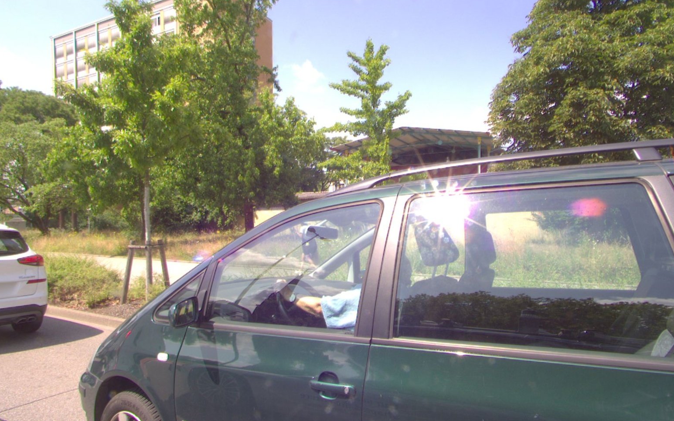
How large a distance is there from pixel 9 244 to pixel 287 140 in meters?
12.6

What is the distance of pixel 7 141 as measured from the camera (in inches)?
1031

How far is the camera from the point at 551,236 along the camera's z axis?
1464mm

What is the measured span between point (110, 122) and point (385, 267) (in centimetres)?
682

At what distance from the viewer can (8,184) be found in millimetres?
29091

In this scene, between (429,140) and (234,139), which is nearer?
(234,139)

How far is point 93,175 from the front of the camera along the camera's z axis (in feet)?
60.5

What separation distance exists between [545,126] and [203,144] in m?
11.0

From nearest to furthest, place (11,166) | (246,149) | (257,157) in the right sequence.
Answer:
1. (257,157)
2. (246,149)
3. (11,166)

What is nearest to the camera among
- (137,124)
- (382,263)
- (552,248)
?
(552,248)

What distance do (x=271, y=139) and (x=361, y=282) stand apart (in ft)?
48.0

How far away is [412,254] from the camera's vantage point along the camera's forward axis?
1.64m

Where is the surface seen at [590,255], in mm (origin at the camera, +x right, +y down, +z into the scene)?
(791, 135, 1340)

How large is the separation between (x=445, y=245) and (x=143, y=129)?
7.67 m

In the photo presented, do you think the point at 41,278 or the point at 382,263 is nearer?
the point at 382,263

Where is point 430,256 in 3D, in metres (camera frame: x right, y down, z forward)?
(0.37, 0.18, 1.70)

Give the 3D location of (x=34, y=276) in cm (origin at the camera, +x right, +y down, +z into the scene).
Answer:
(-425, 90, 594)

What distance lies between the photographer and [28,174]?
3137 centimetres

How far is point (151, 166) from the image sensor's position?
7.56 m

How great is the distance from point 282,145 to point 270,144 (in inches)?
68.3

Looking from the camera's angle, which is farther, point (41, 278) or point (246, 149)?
point (246, 149)

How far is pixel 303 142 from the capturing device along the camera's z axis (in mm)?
17457

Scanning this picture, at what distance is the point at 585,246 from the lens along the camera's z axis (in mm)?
1248
